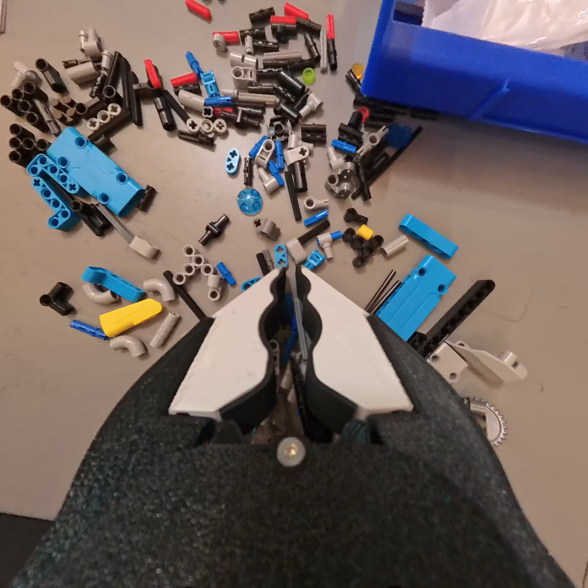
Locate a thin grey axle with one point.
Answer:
(299, 313)

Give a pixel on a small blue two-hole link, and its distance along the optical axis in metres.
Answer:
(280,254), 0.157 metres

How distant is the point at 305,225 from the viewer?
0.527ft

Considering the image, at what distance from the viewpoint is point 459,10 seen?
12.8 centimetres

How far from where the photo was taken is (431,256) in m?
0.155

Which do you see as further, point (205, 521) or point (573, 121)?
point (573, 121)

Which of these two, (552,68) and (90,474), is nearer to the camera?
(90,474)

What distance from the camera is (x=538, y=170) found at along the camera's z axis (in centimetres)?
16.2

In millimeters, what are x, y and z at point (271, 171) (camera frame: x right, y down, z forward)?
(-14, -77, 156)

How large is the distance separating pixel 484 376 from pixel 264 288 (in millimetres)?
161

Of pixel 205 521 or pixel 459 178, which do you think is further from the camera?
pixel 459 178

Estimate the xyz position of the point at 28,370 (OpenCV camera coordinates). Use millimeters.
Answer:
(-171, 49, 159)

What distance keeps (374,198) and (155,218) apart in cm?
14.2

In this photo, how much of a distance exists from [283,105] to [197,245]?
0.334ft

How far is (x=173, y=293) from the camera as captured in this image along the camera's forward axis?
15.5cm

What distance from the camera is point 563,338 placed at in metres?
0.165

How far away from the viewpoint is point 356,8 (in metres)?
0.158

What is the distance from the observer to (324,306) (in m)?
0.101

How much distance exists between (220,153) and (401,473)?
0.594ft
